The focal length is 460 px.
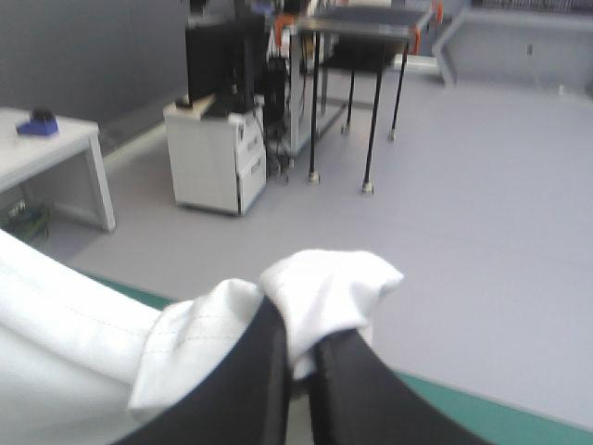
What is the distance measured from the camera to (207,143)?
96.28 inches

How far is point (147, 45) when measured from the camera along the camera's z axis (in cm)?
349.0

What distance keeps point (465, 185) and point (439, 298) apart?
1.21 m

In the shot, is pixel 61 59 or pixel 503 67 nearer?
pixel 61 59

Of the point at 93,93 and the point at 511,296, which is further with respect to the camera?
the point at 93,93

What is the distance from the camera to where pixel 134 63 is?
3.40 meters

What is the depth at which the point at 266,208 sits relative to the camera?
2822mm

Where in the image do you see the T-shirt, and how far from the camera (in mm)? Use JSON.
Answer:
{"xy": [324, 298], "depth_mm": 101}

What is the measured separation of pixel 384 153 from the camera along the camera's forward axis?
11.542 feet

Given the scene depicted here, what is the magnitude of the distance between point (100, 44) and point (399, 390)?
3.40m

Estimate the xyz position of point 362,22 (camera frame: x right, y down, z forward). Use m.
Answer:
(0.396, -1.050, 2.710)

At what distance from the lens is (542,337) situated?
191.7 centimetres

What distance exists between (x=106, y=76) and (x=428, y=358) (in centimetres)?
270.3

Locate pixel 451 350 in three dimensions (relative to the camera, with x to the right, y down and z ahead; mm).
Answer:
(624, 599, 1843)

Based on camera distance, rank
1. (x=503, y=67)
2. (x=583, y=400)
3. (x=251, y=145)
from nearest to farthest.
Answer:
1. (x=583, y=400)
2. (x=251, y=145)
3. (x=503, y=67)

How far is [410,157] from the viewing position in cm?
346.0

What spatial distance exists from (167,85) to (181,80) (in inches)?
8.02

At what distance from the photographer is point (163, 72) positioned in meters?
3.75
